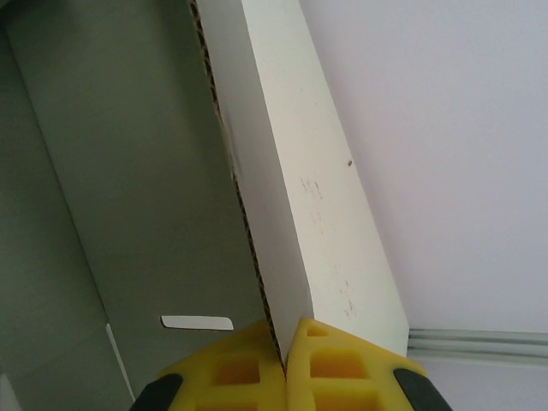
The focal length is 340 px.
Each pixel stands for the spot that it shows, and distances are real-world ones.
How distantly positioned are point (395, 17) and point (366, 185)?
20.5 cm

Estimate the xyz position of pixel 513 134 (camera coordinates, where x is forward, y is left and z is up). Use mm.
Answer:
(355, -255, 76)

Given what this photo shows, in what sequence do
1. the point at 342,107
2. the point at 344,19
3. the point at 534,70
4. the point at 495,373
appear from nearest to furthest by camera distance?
the point at 534,70
the point at 344,19
the point at 342,107
the point at 495,373

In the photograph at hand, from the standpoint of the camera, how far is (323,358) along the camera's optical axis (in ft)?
0.234

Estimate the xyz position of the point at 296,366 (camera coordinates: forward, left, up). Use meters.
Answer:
(0.066, -0.004, -0.032)

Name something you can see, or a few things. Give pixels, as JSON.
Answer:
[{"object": "grey inner panel", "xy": [129, 171]}]

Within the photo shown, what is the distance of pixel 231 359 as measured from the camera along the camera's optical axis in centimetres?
7.1

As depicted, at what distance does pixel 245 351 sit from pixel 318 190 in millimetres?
299

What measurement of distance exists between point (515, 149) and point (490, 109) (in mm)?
54

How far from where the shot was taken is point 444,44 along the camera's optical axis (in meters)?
0.342

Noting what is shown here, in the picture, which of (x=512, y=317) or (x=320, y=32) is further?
(x=512, y=317)

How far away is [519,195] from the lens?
0.383m

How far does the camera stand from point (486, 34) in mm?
323

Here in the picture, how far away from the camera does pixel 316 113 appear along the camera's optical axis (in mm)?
388

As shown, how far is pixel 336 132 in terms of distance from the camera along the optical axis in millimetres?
430

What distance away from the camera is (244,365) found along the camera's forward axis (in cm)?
7.2

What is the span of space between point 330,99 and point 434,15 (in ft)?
0.467

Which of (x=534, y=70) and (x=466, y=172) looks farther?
(x=466, y=172)
